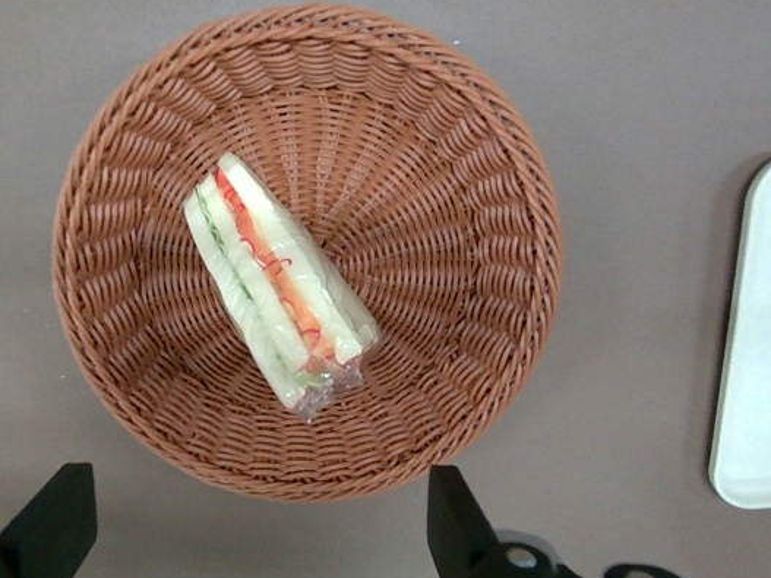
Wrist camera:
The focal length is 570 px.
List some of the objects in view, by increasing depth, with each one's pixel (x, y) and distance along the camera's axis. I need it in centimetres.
1. wrapped sandwich: [303, 327], 26.7 cm
2. brown wicker basket: [413, 170], 35.3 cm

